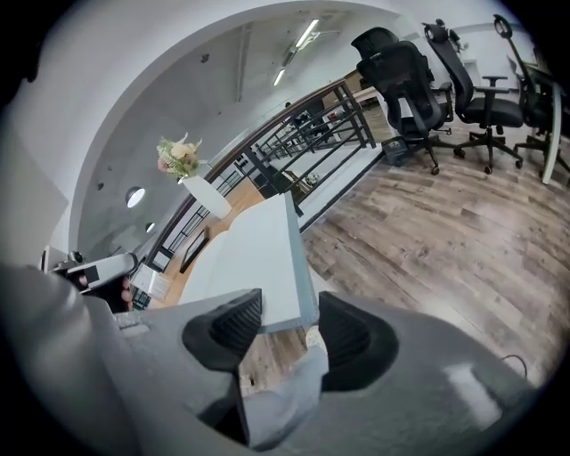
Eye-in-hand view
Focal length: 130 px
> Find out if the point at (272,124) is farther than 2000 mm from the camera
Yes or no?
No
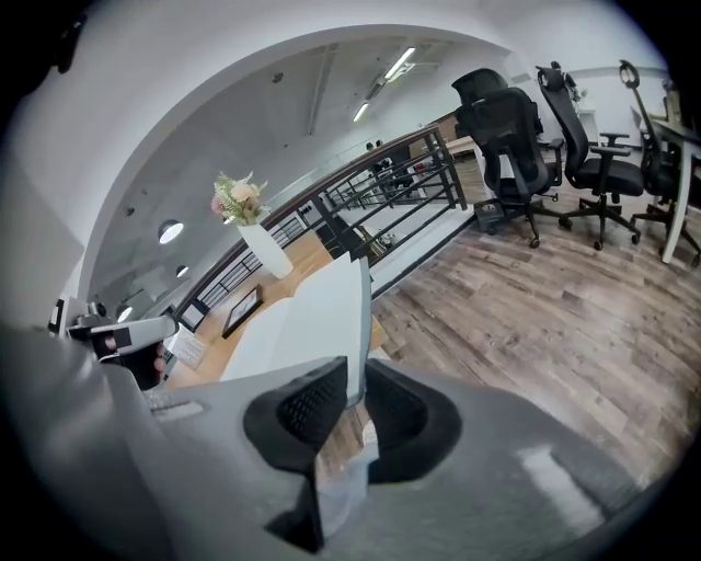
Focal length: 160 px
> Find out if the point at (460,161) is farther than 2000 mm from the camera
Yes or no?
Yes
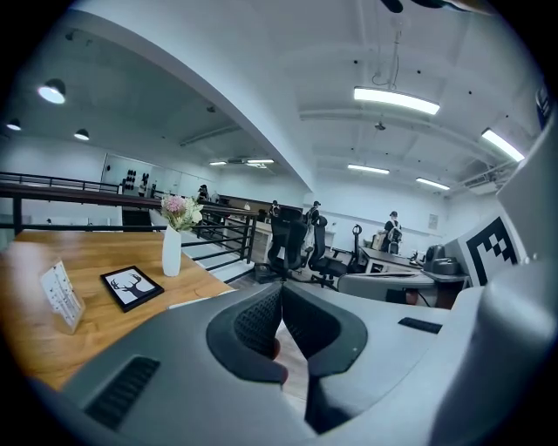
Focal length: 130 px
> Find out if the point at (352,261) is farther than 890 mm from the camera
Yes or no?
Yes
